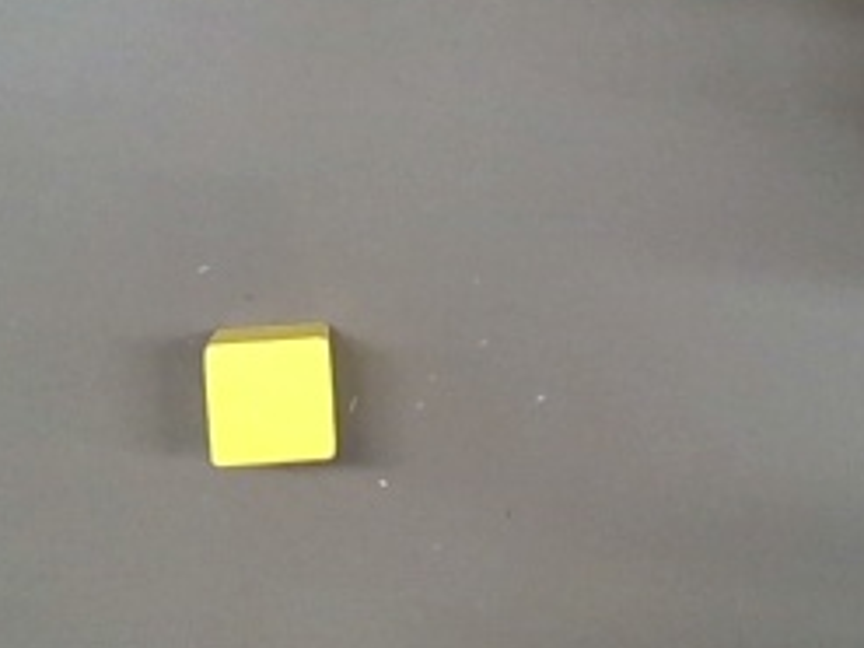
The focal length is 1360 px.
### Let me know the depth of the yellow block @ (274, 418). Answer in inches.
21.2 in

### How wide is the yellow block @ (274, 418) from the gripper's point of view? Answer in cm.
5.1 cm

